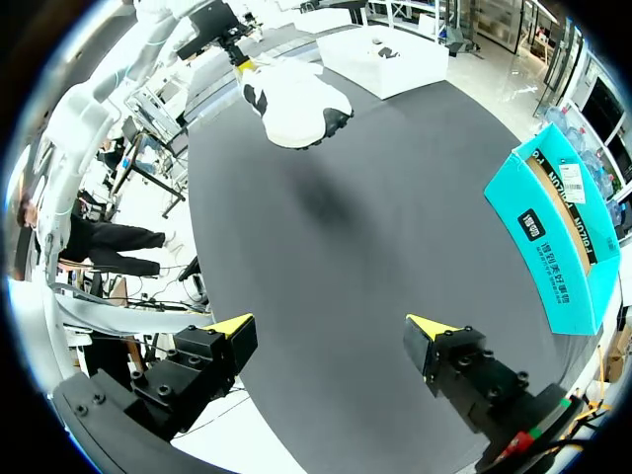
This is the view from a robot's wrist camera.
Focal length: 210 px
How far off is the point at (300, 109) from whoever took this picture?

Estimated at 19.9 centimetres.

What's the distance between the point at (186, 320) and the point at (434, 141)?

It comes to 113.0 centimetres.

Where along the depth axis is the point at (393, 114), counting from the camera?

Somewhere near 47.4 centimetres.

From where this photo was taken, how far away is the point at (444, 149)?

About 41.3 centimetres.

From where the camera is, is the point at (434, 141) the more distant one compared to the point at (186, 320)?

no

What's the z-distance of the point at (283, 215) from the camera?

Estimated at 45.3 centimetres.

